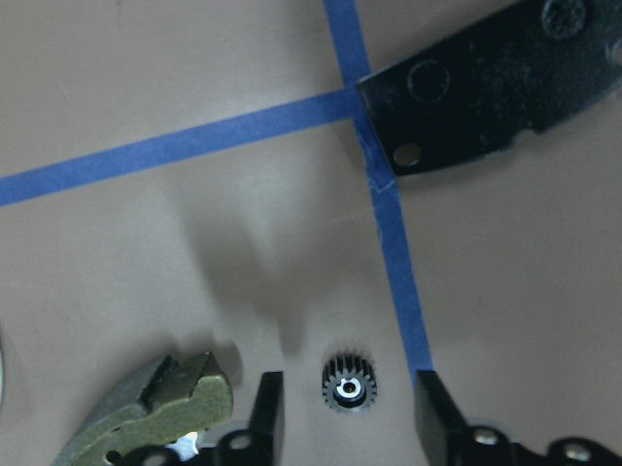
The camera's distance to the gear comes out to 18 centimetres.
